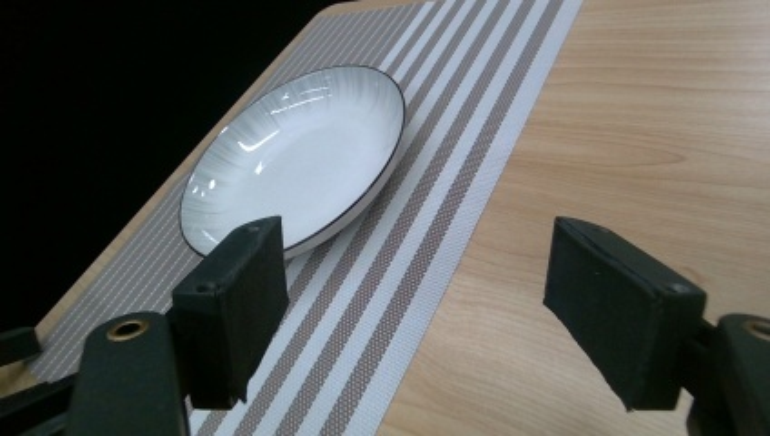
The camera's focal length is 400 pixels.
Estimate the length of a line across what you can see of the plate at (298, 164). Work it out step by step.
Real size ≈ 17.4 cm
Edges: (198, 252), (392, 82)
Apparent size = √((392 - 198)² + (252 - 82)²) = 258 px
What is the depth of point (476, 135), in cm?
25.5
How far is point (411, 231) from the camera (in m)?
0.230
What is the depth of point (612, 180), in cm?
19.8
